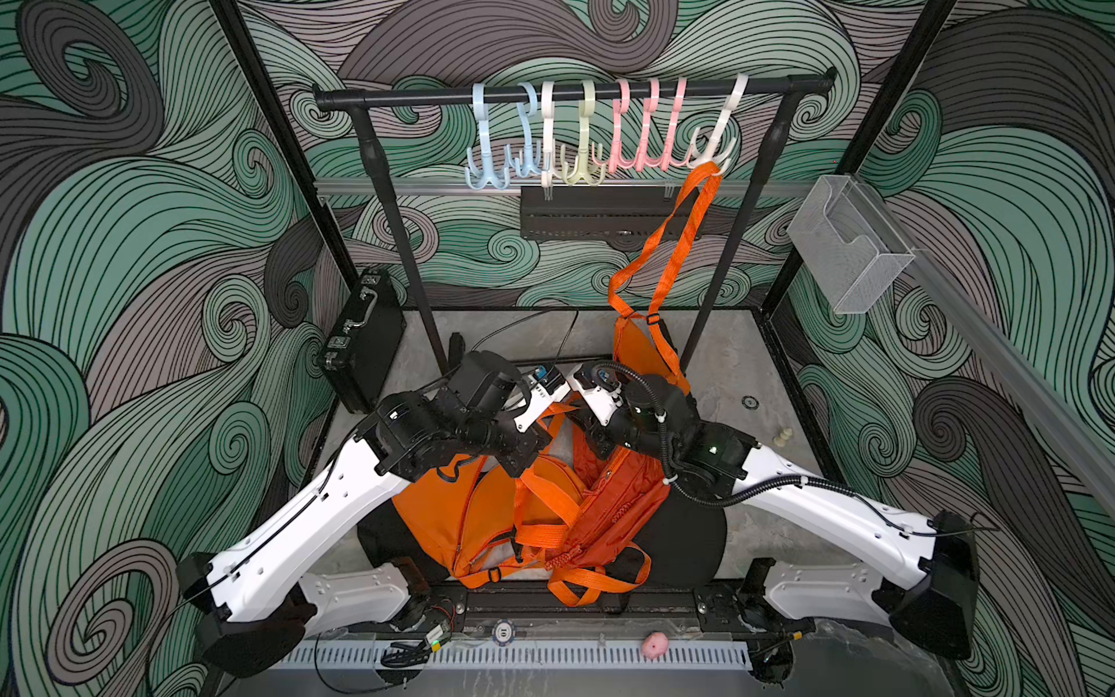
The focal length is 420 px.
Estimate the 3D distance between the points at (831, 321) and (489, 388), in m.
0.929
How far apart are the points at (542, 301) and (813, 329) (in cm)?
72.6
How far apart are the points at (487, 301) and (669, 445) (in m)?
0.848
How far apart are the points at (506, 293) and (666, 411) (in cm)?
81.3
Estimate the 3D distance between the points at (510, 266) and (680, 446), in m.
0.783
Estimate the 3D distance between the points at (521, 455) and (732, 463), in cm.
26.0
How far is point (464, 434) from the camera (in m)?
0.482
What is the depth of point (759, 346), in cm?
116.8
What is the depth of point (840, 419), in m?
0.984
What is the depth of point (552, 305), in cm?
126.3
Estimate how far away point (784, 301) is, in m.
1.211
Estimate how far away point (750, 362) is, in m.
1.120
